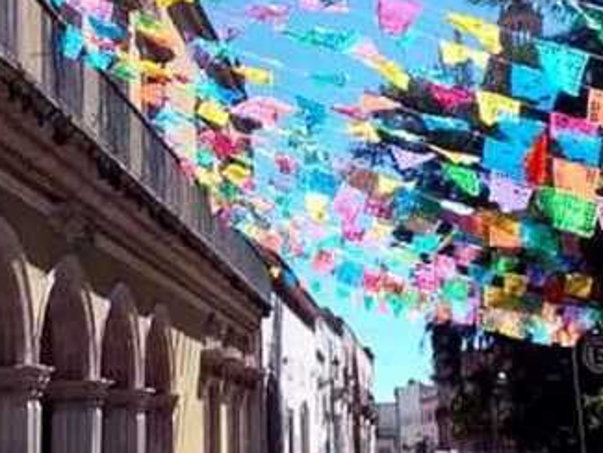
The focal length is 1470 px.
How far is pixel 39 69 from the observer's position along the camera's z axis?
1400 centimetres

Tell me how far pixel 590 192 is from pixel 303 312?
114ft

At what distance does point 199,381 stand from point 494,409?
81.2 ft

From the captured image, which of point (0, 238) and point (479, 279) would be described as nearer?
point (0, 238)

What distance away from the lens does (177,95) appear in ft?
76.1

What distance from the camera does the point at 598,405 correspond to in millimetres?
29168

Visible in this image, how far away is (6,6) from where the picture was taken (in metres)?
13.0

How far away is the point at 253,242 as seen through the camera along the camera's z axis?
31.2 m

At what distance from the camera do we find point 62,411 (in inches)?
659

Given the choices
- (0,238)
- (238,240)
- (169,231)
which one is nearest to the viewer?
(0,238)

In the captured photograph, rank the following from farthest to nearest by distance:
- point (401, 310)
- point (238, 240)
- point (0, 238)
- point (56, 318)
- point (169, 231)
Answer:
point (238, 240)
point (401, 310)
point (169, 231)
point (56, 318)
point (0, 238)

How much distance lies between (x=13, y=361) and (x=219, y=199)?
8982 mm

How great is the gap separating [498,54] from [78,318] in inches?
224

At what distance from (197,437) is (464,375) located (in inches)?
889

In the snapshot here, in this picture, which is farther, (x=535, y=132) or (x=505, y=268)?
(x=505, y=268)

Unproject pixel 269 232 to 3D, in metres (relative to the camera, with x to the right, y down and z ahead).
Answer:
(-0.48, 0.10, 22.36)

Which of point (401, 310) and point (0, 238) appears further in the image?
point (401, 310)

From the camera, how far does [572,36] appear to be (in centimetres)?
2909

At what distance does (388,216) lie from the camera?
748 inches

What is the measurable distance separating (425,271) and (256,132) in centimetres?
620

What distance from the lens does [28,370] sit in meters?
13.8

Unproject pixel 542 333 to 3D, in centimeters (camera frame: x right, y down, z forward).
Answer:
(402, 177, 2454)

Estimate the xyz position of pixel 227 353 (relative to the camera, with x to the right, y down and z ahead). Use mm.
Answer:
(-1366, 2338, 27332)
